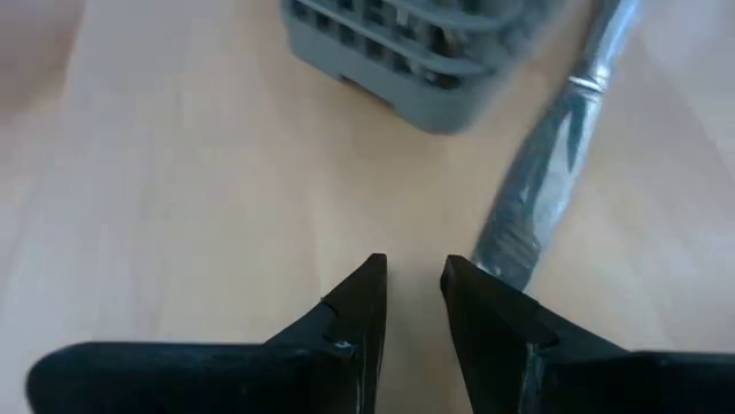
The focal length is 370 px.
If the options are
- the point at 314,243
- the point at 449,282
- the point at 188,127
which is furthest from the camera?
the point at 188,127

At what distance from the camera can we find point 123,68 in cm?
15.8

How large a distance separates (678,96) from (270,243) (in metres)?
0.15

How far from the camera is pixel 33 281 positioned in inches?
4.82

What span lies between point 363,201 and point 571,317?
0.227ft

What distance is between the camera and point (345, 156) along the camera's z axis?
130 millimetres

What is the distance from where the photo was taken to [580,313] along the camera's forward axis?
0.333 ft

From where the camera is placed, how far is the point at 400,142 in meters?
0.13

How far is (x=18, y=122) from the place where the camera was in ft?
0.49

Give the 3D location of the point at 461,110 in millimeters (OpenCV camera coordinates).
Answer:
(29, -32, 118)

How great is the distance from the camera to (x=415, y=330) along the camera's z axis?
0.10 meters

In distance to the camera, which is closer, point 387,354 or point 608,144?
point 387,354

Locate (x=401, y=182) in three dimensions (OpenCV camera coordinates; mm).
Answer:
(10, -9, 124)

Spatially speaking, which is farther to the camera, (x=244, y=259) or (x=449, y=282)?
(x=244, y=259)

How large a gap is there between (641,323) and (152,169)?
6.49 inches

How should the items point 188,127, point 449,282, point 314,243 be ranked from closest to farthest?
point 449,282
point 314,243
point 188,127

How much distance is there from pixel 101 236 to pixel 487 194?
132mm

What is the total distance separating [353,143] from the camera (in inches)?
5.21

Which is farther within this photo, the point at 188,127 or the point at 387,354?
the point at 188,127

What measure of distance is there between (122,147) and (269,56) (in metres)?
0.07

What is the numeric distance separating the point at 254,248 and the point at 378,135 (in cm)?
5.8

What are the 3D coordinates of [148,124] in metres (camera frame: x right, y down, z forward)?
(-0.087, -0.034, 0.145)

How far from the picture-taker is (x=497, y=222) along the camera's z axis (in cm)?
11.5
